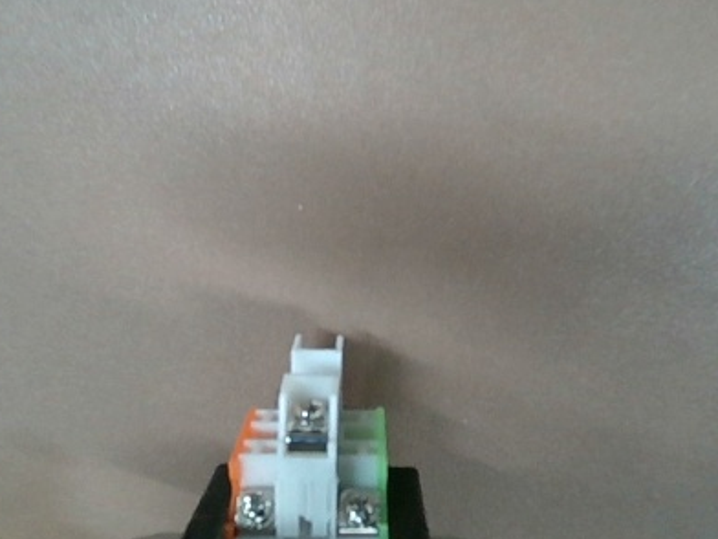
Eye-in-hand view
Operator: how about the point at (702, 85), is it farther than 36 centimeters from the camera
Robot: no
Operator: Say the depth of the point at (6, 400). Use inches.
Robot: 7 inches or so.
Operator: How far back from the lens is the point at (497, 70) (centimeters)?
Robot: I'd say 15 centimeters.
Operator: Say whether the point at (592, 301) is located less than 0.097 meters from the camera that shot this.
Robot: no
